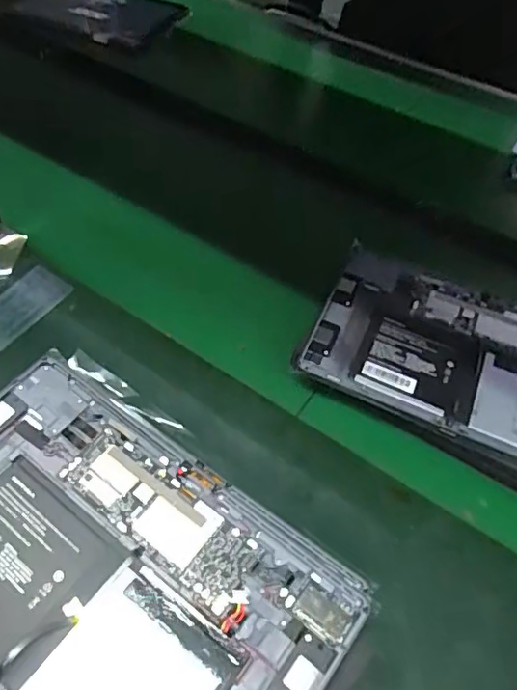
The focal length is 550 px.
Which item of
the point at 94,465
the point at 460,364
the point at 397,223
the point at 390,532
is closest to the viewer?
the point at 94,465

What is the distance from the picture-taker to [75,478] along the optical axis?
31.9 cm

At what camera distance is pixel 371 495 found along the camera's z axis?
0.433 m

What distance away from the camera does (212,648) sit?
277mm

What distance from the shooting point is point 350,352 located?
500mm

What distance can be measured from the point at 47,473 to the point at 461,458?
32.5cm

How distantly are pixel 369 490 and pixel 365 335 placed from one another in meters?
0.143

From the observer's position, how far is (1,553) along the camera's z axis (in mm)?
284

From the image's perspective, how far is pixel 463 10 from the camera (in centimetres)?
113.1

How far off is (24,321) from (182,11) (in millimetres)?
717

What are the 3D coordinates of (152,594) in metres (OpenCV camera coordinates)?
(-0.058, 0.137, 0.286)

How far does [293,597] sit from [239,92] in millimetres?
883

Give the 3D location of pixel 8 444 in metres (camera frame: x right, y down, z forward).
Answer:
(-0.159, 0.064, 0.326)

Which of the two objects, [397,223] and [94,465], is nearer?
[94,465]

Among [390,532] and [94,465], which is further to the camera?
[390,532]

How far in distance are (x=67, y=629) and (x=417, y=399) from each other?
12.92 inches

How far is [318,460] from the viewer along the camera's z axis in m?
0.442

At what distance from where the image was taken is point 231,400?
1.516 ft

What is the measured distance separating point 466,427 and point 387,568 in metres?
0.134

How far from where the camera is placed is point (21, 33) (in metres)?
0.864

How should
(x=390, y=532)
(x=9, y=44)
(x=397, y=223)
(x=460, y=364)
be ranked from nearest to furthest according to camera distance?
(x=390, y=532) → (x=460, y=364) → (x=397, y=223) → (x=9, y=44)

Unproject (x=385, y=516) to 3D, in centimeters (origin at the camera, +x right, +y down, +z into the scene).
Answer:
(9.0, 12.9, 42.3)
